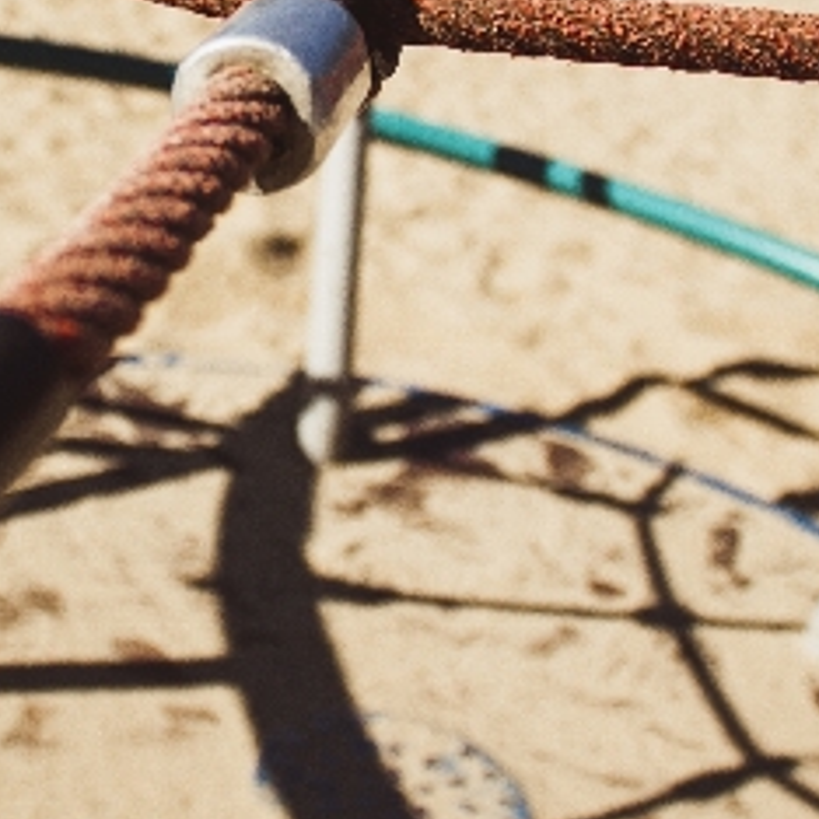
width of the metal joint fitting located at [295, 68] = 3.4cm
